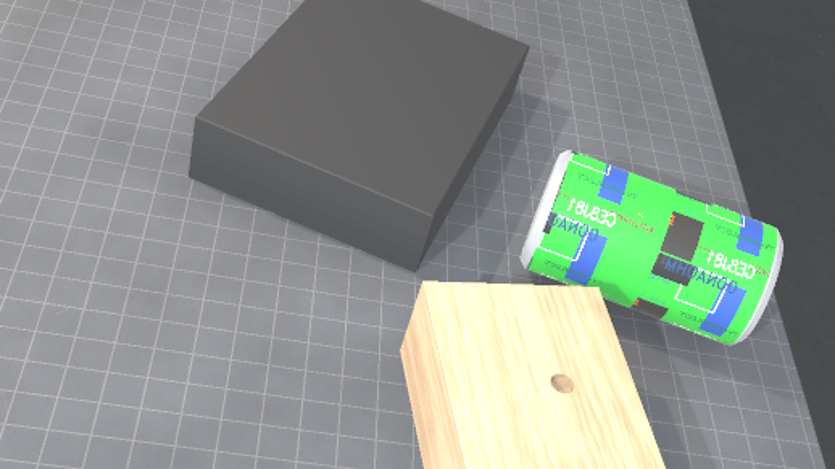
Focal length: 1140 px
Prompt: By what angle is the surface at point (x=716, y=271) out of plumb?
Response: 40°.

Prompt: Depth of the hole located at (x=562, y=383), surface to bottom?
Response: 5 millimeters.

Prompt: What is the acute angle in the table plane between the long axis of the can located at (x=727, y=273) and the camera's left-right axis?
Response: 17°.

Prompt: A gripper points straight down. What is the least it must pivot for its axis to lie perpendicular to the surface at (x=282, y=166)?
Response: 90°.

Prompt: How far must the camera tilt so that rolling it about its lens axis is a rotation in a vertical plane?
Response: 42°.

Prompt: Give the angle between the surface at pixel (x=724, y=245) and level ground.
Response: 26°.

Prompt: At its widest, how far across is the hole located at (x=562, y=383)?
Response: 11 millimeters.

